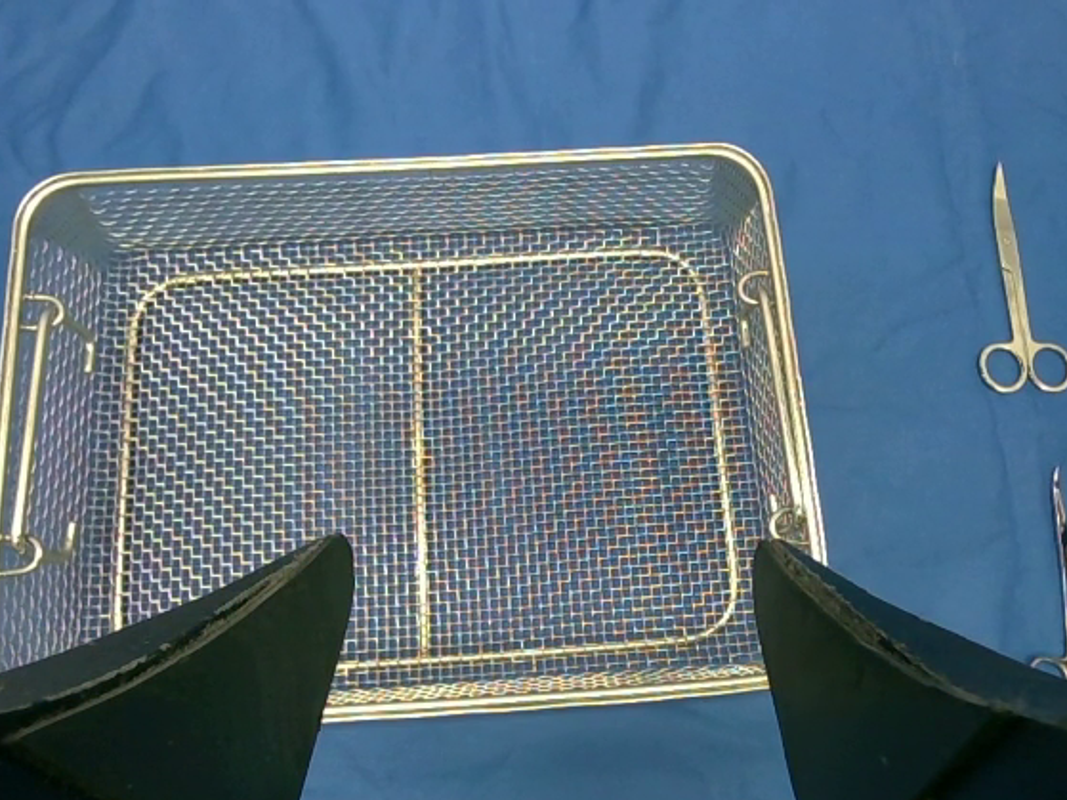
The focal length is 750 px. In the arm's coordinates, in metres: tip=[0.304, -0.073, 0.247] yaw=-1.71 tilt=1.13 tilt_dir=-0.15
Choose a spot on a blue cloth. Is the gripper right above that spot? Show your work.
Blue cloth: pixel (878, 109)
Where the gripper would land: (559, 614)
Offset right in the image ≈ 0.181 m
Offset up in the image ≈ 0.291 m
Image right, in the arm's axes = (cos(yaw), sin(yaw)) = (cos(-1.71), sin(-1.71)) = (-0.139, -0.990)
Image up, in the arm's axes = (-sin(yaw), cos(yaw)) = (0.990, -0.139)
Move = offset right · image right + offset up · image up = 0.181 · (-0.139, -0.990) + 0.291 · (0.990, -0.139) = (0.263, -0.220) m
New position = tip + move = (0.304, -0.073) + (0.263, -0.220) = (0.567, -0.293) m
Distance to move = √(0.263² + (-0.220)²) = 0.343 m
Lined up (within 0.02 m)? 0.343 ≥ 0.02, so no
